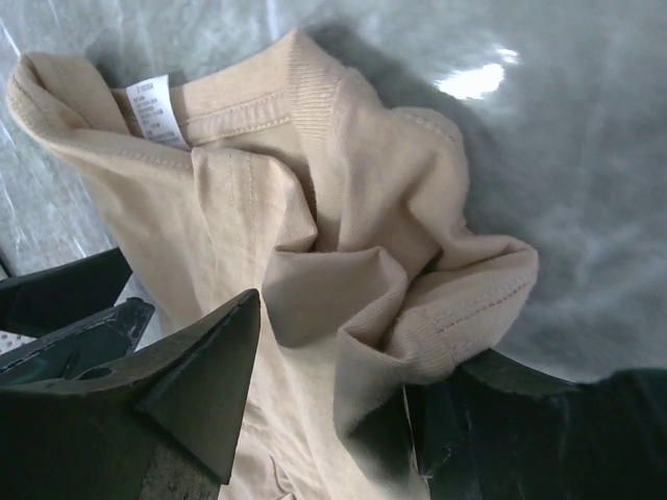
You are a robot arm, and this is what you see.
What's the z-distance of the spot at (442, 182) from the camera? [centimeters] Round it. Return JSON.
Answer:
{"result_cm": 10}
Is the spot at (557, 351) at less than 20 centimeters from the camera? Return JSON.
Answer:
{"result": true}
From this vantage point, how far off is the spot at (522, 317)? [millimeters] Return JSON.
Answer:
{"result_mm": 125}
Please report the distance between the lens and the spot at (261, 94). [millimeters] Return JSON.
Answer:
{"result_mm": 140}
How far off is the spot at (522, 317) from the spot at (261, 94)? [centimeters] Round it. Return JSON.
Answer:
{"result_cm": 11}
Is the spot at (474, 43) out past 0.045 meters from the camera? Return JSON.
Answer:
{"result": true}
